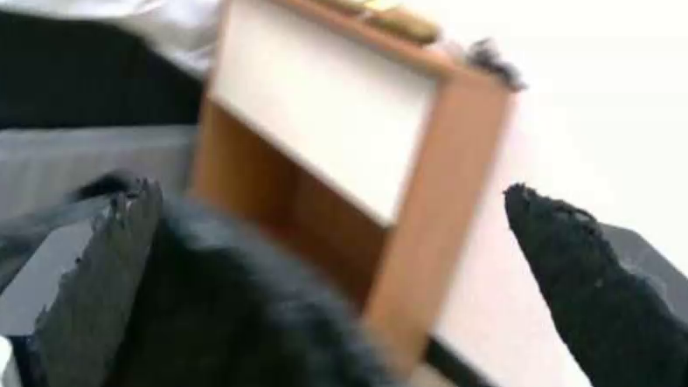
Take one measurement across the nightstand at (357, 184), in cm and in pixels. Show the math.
True span ≈ 48.6 cm
Edge pixels: (200, 119), (466, 230)
Span in pixels = √((466 - 200)² + (230 - 119)²) = 288 px
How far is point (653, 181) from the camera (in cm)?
62.8
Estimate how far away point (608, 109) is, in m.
0.657
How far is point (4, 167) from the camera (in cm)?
57.2
